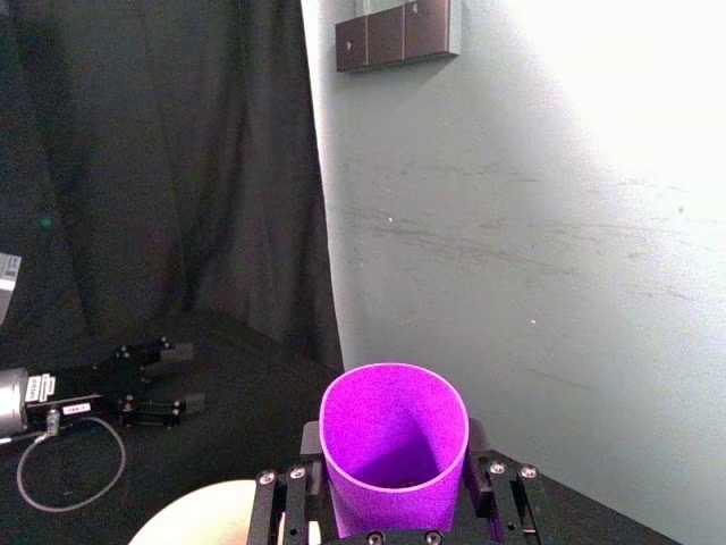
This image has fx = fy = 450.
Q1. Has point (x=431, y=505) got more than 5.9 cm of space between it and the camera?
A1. Yes

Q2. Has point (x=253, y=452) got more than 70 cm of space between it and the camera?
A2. No

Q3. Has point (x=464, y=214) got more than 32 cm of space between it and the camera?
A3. Yes

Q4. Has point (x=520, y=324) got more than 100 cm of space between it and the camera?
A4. No

